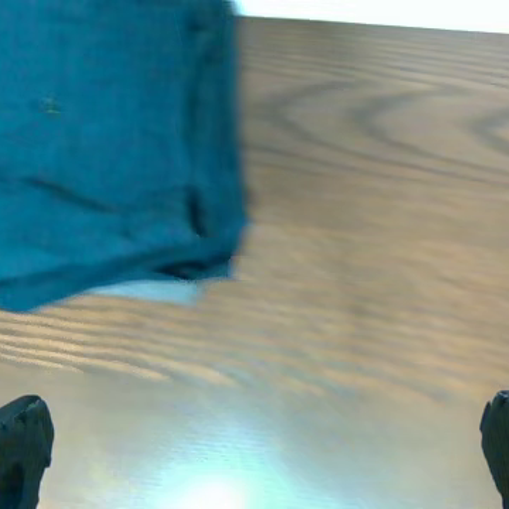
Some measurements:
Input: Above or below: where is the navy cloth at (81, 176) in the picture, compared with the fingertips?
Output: above
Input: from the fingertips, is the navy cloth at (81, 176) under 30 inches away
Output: yes
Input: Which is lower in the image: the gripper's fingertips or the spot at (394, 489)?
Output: the spot at (394, 489)
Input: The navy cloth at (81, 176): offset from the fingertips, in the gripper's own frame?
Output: left 6.0 inches; down 1.4 inches; forward 11.6 inches
